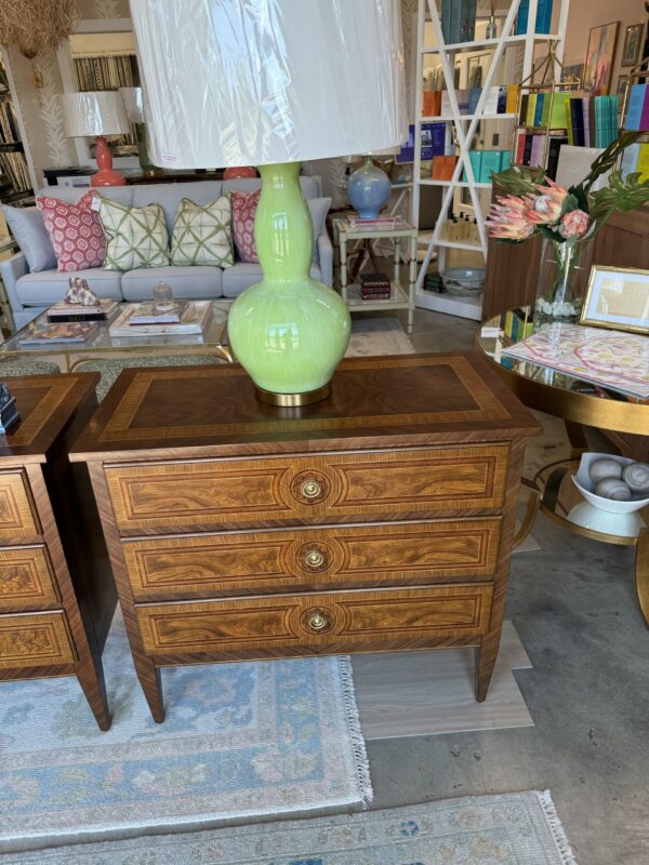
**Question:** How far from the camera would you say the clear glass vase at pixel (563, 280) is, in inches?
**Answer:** 121.9 inches

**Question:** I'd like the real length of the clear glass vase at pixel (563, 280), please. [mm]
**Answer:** 304 millimetres

